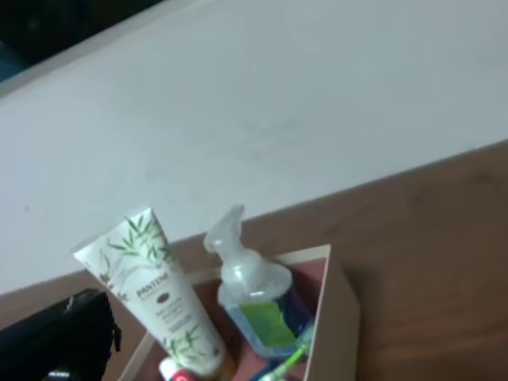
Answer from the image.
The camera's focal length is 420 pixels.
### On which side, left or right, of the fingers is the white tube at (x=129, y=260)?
left

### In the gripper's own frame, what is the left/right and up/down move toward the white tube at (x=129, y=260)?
0.166 m left / 0.159 m down

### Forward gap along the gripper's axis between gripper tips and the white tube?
0.244 m

